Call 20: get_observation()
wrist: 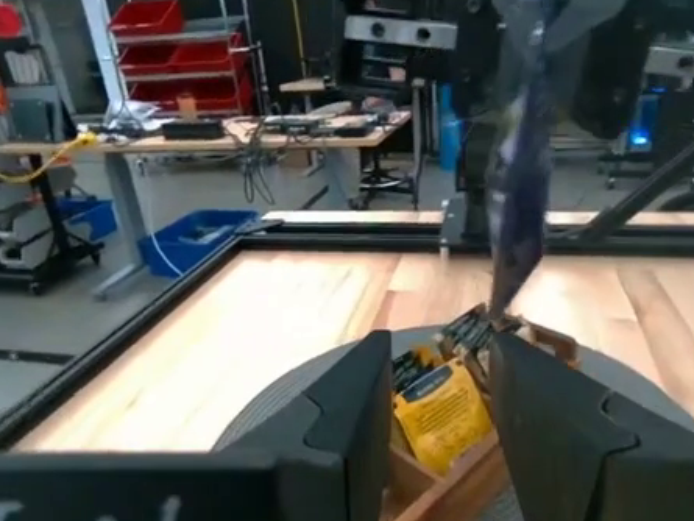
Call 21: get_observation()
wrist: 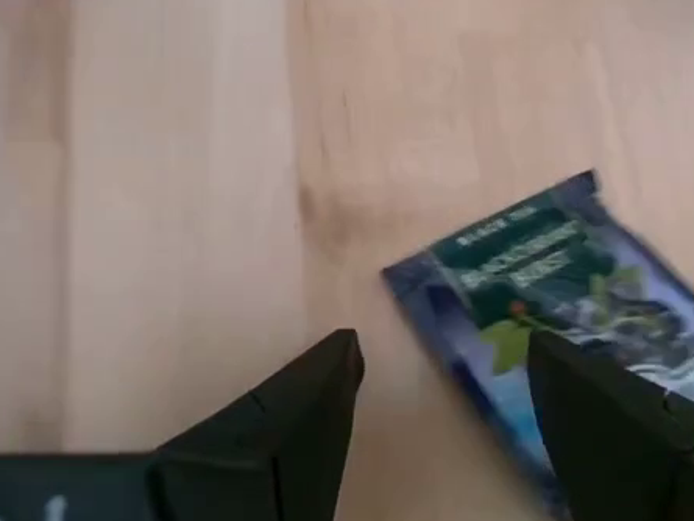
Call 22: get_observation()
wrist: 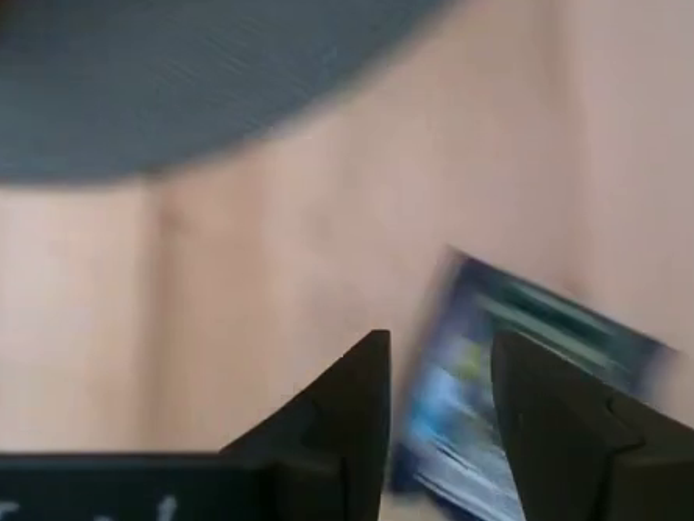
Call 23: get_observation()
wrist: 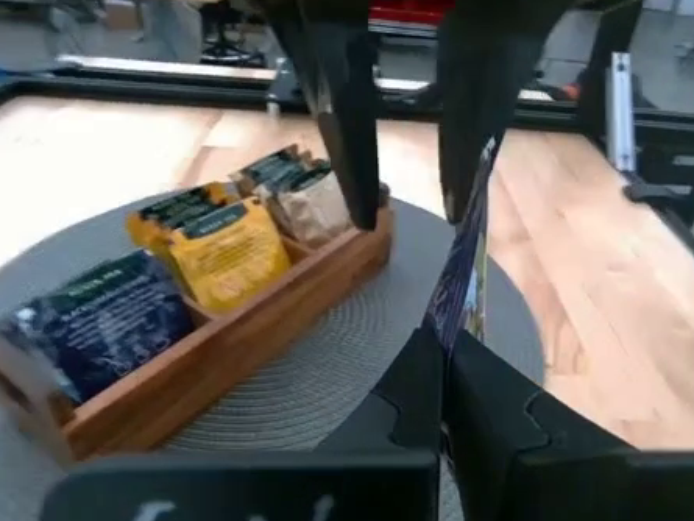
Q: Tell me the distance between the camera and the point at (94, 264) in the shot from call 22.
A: ~17.9 centimeters.
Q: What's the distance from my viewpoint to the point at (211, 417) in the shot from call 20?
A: ~43.4 centimeters.
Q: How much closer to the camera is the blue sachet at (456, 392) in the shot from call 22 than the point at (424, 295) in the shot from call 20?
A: 45.8 centimeters.
